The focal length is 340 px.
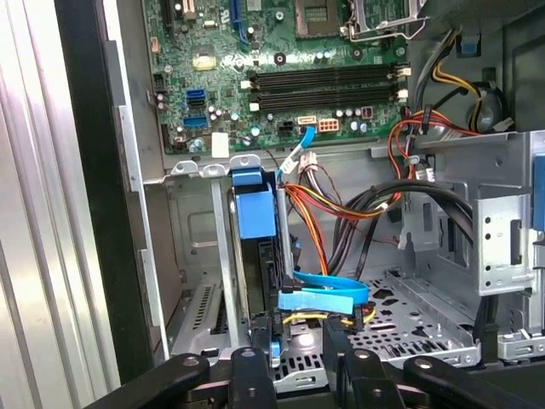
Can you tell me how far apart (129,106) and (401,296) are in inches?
11.13

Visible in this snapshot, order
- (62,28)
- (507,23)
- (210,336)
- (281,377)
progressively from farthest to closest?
(507,23) → (210,336) → (281,377) → (62,28)

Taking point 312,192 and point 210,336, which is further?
point 312,192

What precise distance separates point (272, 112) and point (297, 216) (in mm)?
109

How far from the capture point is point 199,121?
0.328 m

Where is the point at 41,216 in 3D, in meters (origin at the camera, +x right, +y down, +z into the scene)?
(-0.241, 0.007, 0.347)

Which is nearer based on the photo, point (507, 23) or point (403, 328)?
point (403, 328)

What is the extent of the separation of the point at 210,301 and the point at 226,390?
0.705ft

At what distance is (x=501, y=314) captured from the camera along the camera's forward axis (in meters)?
0.238

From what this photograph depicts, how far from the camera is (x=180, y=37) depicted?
320 millimetres

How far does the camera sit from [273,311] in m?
0.204

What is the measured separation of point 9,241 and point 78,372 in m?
0.161

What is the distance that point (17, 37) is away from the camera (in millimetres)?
323

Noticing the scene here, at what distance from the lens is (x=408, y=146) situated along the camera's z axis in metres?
0.335

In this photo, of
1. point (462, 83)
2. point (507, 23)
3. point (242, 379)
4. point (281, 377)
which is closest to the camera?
point (242, 379)

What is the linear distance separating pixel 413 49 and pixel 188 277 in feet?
1.109

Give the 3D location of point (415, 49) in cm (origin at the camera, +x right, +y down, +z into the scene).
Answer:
(14.9, -16.6, 34.9)

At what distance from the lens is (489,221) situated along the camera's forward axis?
206mm

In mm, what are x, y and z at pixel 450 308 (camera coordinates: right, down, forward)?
(153, 86, 289)

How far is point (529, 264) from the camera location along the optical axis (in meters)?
0.213

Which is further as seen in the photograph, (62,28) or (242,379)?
(62,28)

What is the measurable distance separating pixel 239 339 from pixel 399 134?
10.18 inches

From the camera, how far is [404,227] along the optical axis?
31.4 cm
